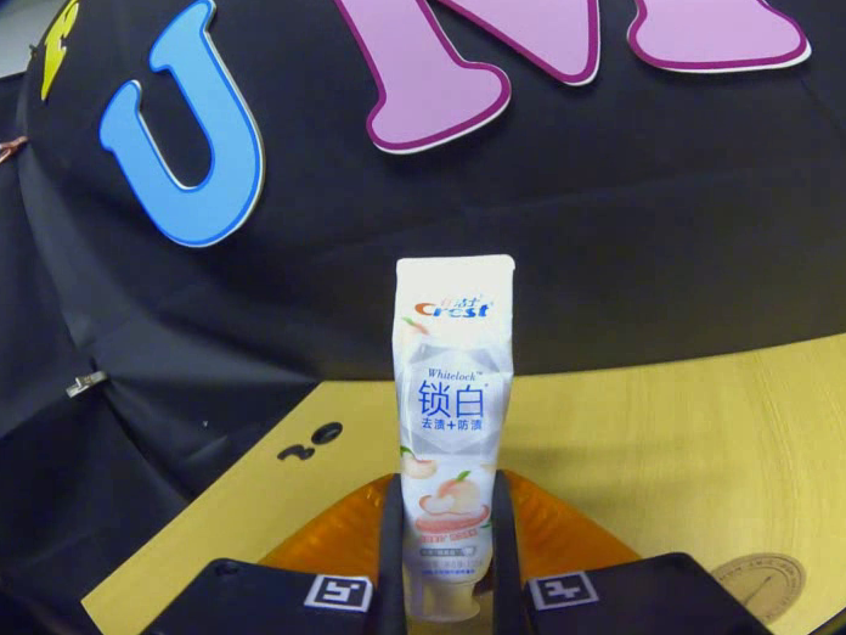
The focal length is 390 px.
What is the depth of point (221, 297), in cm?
50.3
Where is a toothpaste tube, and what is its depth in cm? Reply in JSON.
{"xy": [455, 290], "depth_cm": 12.0}
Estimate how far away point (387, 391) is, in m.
0.536
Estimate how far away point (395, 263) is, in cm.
39.4
